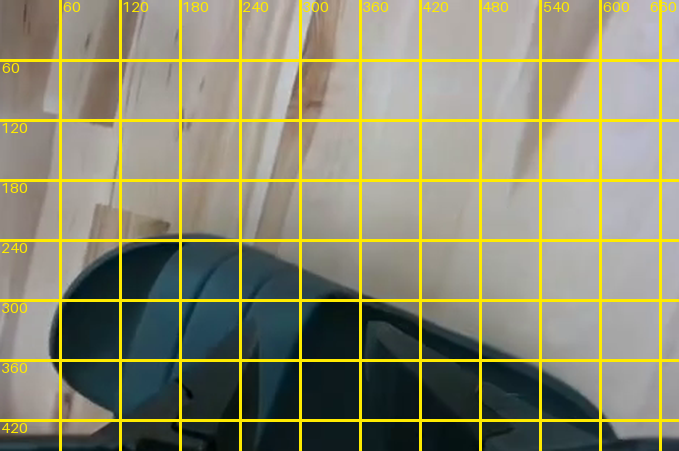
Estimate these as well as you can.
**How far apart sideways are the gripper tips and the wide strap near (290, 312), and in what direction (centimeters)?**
0.6 cm to the left

